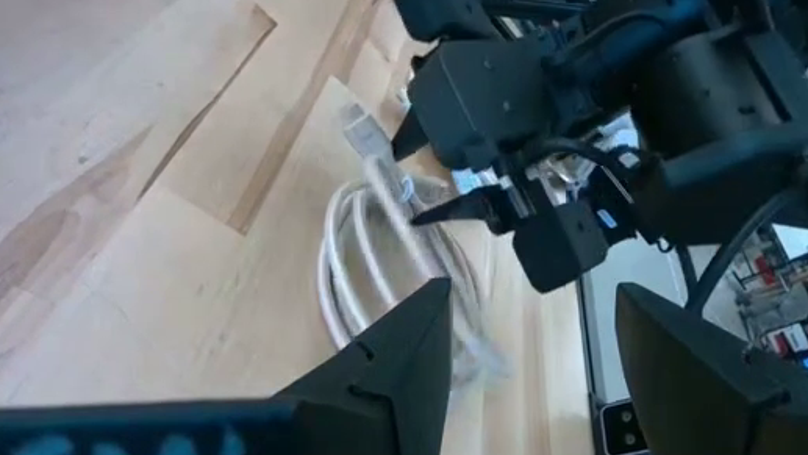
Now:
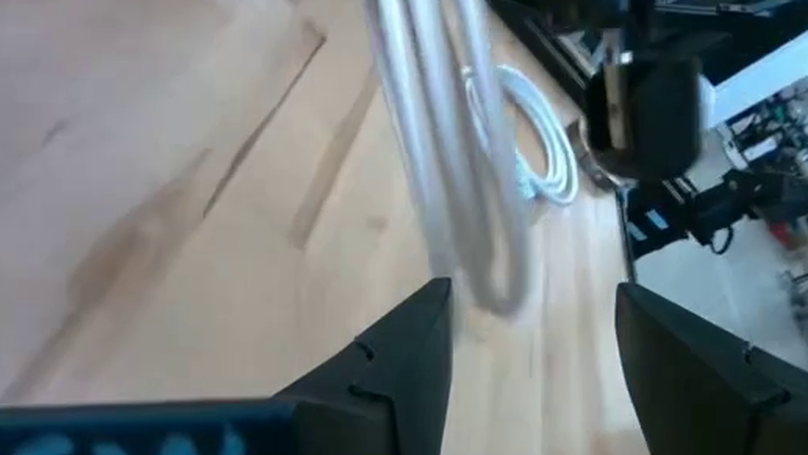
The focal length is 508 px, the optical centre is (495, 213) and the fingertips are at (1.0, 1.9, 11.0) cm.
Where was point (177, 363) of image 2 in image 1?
[106, 347]
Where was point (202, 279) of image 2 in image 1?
[136, 260]
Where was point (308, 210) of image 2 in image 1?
[254, 191]
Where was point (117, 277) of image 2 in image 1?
[42, 257]
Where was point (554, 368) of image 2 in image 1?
[498, 359]
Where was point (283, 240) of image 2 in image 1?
[223, 224]
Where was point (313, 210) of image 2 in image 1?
[259, 192]
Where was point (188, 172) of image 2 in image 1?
[126, 150]
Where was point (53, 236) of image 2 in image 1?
out of view
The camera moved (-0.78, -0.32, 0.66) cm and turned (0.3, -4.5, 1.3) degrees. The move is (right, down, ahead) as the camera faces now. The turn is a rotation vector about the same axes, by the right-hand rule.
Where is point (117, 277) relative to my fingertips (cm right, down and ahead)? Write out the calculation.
In image 1: (42, 257)
Lens distortion: small
With the camera's turn undone = (42, 257) rotated by (-0.3, 4.5, -1.3) degrees = (110, 266)
Shift in y = 266 - 277 = -11 px
Pixels from centre = 266 - 213 = 53 px
Depth = (focal length * move down - pixels from centre * move ahead) / shift = (508 * (-0.32) - 53 * 0.66) / (-11) = (-162.56 - 34.98) / (-11) = -197.54 / (-11) = 18.0 cm
Right of the camera: about -13.6 cm
Down from the camera: about 2.3 cm
Offset = (right, down, depth) - fingertips = (-13.6, 2.3, 18.0) - (1.0, 1.9, 11.0) = (-14.6, 0.4, 7.0) cm
Between the fingers? no
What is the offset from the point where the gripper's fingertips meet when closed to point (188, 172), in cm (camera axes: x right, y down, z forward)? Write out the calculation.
In image 1: (126, 150)
Lens distortion: small
With the camera's turn undone = (126, 150) rotated by (-0.3, 4.5, -1.3) degrees = (183, 163)
Shift in y = 163 - 172 = -9 px, too small to triangulate
Estimated depth: about 21.0 cm
Right of the camera = (x - centre x) * depth / focal length = (188 - 495) * 21.0 / 508 = -12.7 cm
Down from the camera = (y - centre y) * depth / focal length = (172 - 213) * 21.0 / 508 = -1.7 cm
Offset = (right, down, depth) - fingertips = (-12.7, -1.7, 21.0) - (1.0, 1.9, 11.0) = (-13.7, -3.6, 10.0) cm
Between the fingers? no
